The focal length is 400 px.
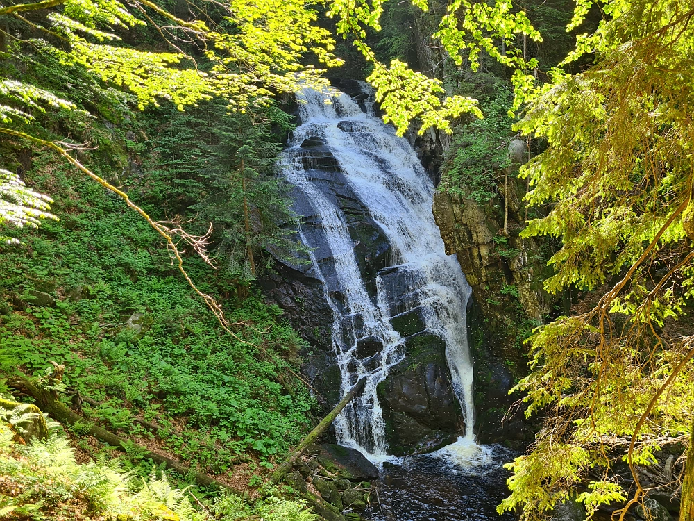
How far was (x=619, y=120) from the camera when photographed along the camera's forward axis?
121 inches

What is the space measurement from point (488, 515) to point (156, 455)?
6.78 m

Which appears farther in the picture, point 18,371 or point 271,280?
point 271,280

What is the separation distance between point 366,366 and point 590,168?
389 inches

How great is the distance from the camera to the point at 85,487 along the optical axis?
128 inches

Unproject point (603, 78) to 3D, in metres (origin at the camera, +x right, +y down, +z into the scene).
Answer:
(2.10, -1.49, 3.24)

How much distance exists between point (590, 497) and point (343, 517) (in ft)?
18.0

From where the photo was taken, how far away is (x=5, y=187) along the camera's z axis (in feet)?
12.7

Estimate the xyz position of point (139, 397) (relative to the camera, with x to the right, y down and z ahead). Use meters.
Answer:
(-3.91, 2.57, 7.46)

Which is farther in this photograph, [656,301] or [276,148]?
[276,148]

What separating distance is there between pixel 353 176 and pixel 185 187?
7042 millimetres

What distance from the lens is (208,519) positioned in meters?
5.04

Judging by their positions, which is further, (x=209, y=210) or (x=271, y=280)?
(x=271, y=280)

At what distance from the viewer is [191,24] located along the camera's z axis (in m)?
4.57

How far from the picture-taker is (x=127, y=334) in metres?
8.73

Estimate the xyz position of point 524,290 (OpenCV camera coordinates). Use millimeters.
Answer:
(5250, 873, 11719)

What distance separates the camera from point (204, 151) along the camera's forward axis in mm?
13492

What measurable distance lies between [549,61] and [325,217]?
10040mm

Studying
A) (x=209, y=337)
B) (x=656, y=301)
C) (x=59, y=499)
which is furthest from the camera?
(x=209, y=337)

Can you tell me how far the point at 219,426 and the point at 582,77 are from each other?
8450 mm

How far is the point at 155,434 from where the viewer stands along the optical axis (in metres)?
7.10

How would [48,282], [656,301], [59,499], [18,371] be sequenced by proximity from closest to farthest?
[59,499]
[656,301]
[18,371]
[48,282]

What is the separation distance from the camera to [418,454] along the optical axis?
423 inches
